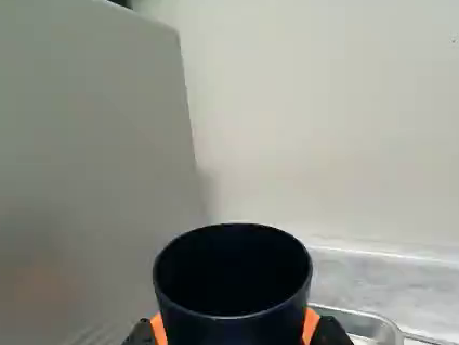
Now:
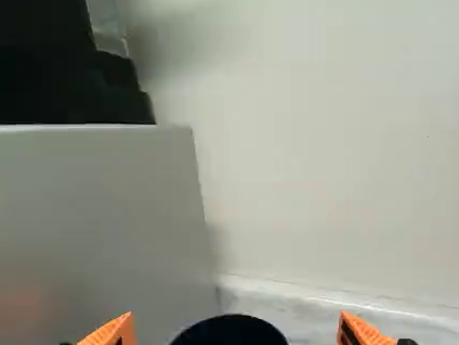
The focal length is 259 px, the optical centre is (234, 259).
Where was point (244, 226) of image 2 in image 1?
[240, 168]
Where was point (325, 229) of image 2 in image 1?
[331, 165]
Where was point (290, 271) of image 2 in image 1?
[291, 219]
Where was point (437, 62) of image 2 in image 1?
out of view
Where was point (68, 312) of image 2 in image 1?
[20, 214]
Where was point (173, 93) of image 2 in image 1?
[161, 10]
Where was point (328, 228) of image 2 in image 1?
[335, 164]
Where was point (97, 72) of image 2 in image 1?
out of view
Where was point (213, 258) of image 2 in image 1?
[206, 210]
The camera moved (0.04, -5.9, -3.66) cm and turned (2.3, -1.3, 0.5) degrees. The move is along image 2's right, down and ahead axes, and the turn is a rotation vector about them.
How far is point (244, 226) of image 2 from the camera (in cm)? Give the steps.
Match in image 1: (240, 168)
Lens distortion: small
Corrected for the turn = (240, 168) rotated by (-2.3, 1.3, -0.5) degrees = (245, 179)
Shift in y = 179 − 226 = -47 px
Pixels from centre = 179 − 259 = -80 px
Depth = (focal length × move down − pixels from centre × move ahead) / shift = (259 × (-5.9) − (-80) × (-3.66)) / (-47) = (-1528.1 − 292.8) / (-47) = -1820.9 / (-47) = 38.7 cm
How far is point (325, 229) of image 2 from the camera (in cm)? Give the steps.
Match in image 1: (331, 165)
Lens distortion: small
Corrected for the turn = (331, 165) rotated by (-2.3, 1.3, -0.5) degrees = (336, 175)
Shift in y = 175 − 229 = -54 px
Pixels from centre = 175 − 259 = -84 px
Depth = (focal length × move down − pixels from centre × move ahead) / shift = (259 × (-5.9) − (-84) × (-3.66)) / (-54) = (-1528.1 − 307.44) / (-54) = -1835.54 / (-54) = 34.0 cm
